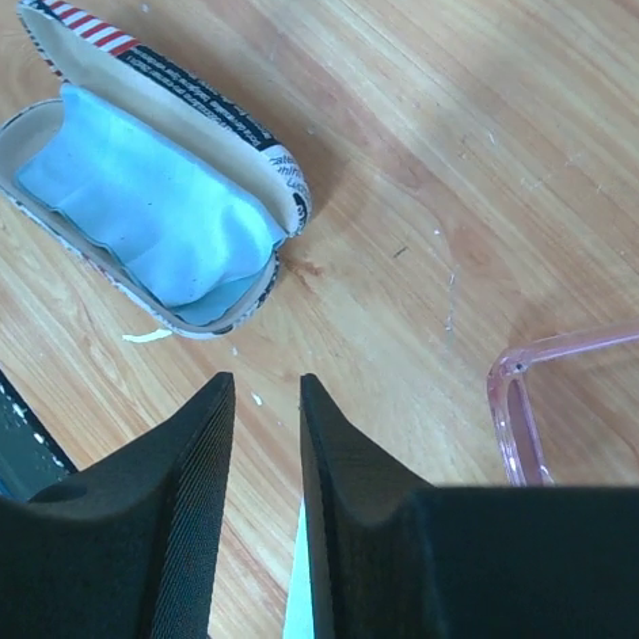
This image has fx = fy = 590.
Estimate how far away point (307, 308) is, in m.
0.268
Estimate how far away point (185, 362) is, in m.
0.307
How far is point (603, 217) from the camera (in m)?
0.208
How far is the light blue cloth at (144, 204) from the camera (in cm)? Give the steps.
Actual span ~ 5.6 cm
Edge pixels: (111, 252), (182, 149)
Span in pixels = sqrt((182 - 111)**2 + (252 - 149)**2) = 125 px
Distance = focal length * actual span / span in pixels = 590 * 5.6 / 125 = 26.4 cm
